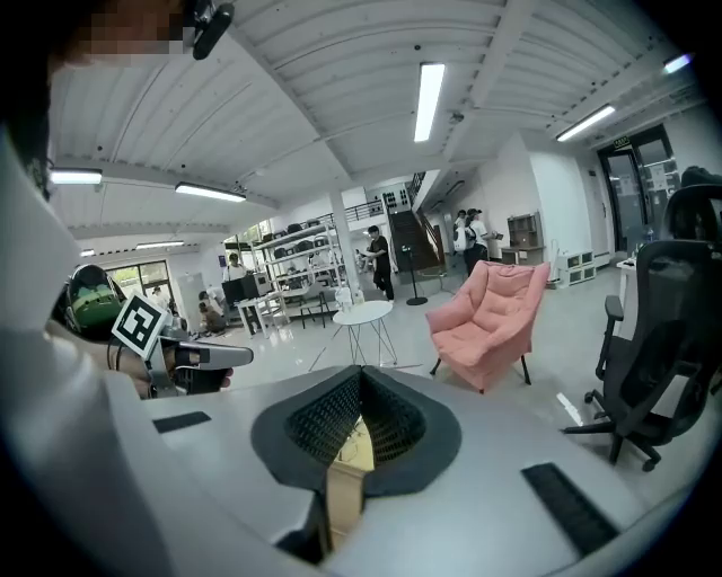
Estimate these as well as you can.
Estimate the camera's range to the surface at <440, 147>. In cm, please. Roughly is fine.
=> Approximately 262 centimeters.
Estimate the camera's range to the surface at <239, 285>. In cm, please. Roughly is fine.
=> Approximately 295 centimeters.
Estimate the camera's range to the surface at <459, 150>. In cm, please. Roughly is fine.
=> Approximately 258 centimeters.
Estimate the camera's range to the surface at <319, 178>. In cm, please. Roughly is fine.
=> Approximately 327 centimeters.
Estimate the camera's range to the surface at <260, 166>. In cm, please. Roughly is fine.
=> Approximately 222 centimeters.
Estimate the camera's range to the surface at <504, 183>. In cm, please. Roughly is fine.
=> Approximately 259 centimeters.
